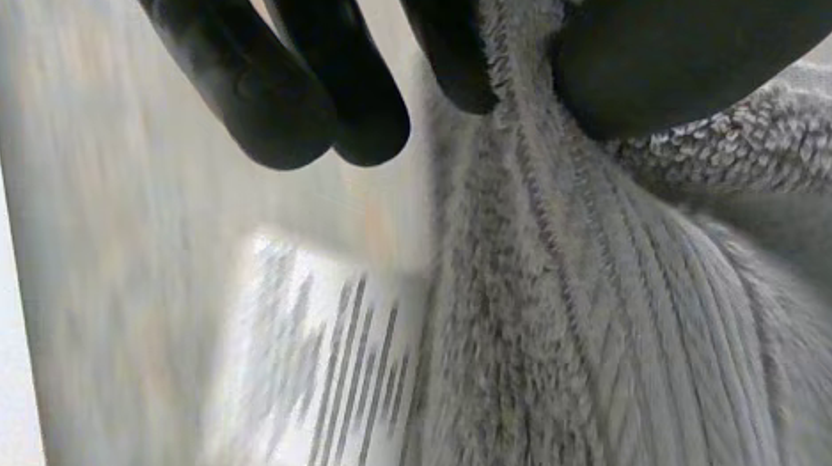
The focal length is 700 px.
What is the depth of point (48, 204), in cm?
53.1
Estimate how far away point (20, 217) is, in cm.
52.9
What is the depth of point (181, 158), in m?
0.54
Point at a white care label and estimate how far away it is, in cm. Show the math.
Position in the image: (311, 399)
Endpoints: (220, 353), (411, 396)
Size in the image = √((411 − 220)² + (396 − 353)²) = 196 px
True size ≈ 14.4 cm
Distance = focal length × true size / size in the image = 700 × 14.4 / 196 = 51.4 cm
